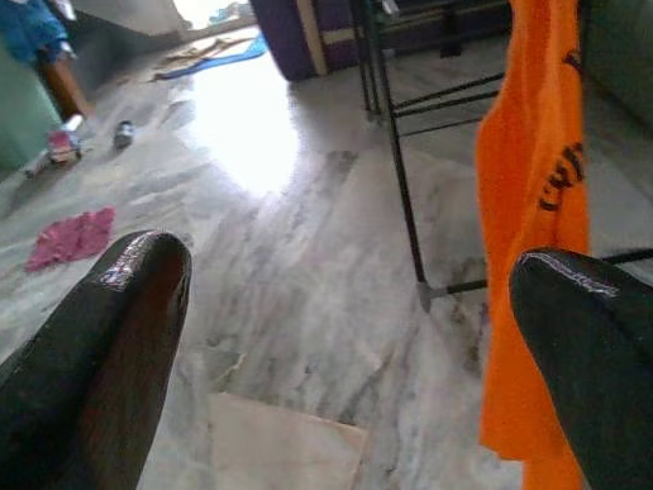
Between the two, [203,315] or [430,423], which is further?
[203,315]

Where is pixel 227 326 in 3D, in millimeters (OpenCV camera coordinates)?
(-207, 167, 1067)

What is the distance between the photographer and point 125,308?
0.07 meters

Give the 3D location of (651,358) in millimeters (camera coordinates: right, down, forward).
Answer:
(39, 14, 62)

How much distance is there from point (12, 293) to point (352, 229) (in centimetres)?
90.5

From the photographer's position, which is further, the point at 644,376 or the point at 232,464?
the point at 232,464

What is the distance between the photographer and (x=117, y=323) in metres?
0.07

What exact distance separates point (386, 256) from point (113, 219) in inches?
32.94

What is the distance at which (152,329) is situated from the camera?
3.14 inches

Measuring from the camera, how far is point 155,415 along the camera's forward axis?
84 millimetres

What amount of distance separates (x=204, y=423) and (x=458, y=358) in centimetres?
46.1

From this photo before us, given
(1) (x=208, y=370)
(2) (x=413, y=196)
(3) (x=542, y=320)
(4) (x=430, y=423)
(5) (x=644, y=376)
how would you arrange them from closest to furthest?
1. (5) (x=644, y=376)
2. (3) (x=542, y=320)
3. (4) (x=430, y=423)
4. (1) (x=208, y=370)
5. (2) (x=413, y=196)

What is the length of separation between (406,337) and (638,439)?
89.9 cm

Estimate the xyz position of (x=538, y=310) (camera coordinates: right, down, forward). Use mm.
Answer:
(37, 11, 90)

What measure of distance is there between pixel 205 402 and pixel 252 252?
38.8 centimetres

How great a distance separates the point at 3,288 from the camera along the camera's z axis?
4.420 feet

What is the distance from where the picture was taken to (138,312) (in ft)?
0.24

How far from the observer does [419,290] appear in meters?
1.00

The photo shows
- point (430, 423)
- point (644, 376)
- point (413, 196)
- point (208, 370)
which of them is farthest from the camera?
point (413, 196)

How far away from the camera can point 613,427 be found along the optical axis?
0.07m

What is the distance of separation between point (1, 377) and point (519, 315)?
0.08m

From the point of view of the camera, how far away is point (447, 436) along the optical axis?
31.48 inches

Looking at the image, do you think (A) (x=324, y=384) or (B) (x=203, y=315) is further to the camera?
(B) (x=203, y=315)
